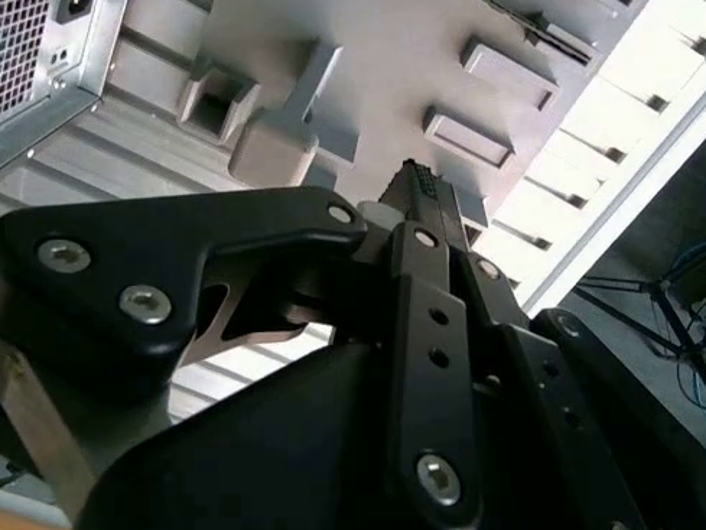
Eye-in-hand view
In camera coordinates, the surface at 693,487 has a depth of 8.6 cm.
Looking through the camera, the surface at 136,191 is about 40.6 cm away.
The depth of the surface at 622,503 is 7.4 cm.
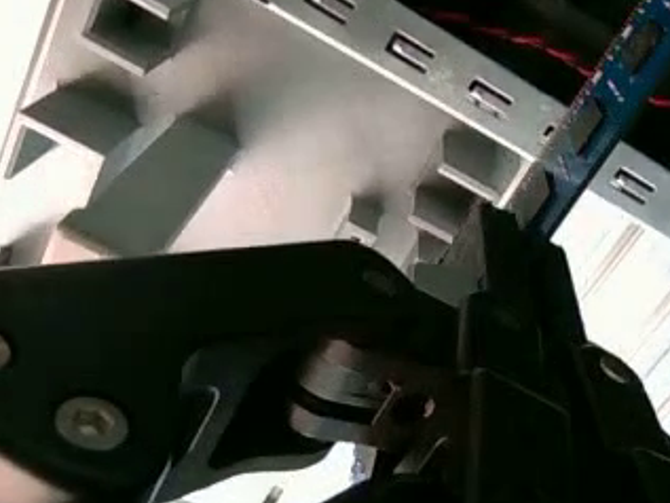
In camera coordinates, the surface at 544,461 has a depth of 8.9 cm.
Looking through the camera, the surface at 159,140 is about 37.1 cm away.
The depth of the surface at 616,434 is 10.9 cm.
